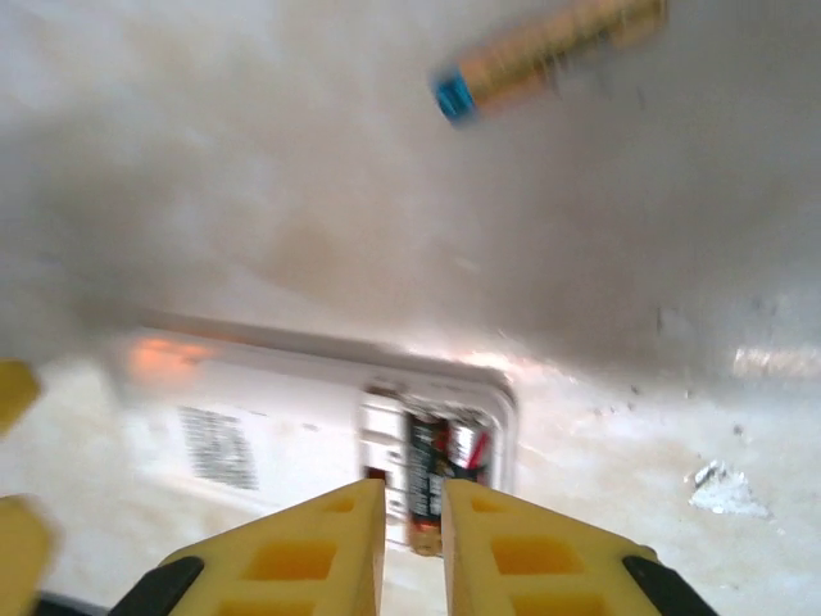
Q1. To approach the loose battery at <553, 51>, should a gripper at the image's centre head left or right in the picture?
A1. right

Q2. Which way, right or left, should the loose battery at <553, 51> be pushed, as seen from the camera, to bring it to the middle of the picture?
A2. left

